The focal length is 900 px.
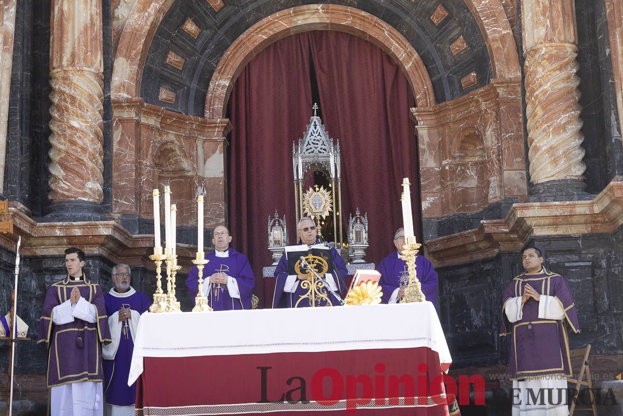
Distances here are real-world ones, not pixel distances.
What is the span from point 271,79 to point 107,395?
519cm

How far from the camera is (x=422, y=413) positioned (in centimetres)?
607

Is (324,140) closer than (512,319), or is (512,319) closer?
(512,319)

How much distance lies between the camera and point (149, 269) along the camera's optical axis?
10.8 meters

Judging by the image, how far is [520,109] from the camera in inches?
424

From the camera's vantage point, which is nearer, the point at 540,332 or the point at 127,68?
the point at 540,332

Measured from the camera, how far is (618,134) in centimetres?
920

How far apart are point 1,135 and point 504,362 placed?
6047 mm

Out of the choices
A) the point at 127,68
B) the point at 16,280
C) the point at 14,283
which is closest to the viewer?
the point at 16,280

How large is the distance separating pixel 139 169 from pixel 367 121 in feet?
10.5

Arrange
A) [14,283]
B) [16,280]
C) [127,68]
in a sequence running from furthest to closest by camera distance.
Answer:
[127,68] > [14,283] > [16,280]

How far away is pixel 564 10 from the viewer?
9953 mm

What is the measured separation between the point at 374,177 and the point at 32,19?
4763 millimetres

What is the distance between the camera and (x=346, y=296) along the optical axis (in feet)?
24.7

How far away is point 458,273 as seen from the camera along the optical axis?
10.9 m

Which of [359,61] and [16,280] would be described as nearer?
[16,280]

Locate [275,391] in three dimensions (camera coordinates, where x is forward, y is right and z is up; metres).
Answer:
(6.18, -0.25, -1.26)

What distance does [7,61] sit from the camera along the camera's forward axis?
380 inches

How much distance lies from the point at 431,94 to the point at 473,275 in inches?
99.0

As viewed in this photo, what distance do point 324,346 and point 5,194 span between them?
192 inches

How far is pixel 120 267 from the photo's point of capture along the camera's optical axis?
9.46 m

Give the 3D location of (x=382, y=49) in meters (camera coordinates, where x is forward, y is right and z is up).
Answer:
(12.28, 0.97, 2.17)

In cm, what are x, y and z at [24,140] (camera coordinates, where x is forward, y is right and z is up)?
(1010, -323, 76)
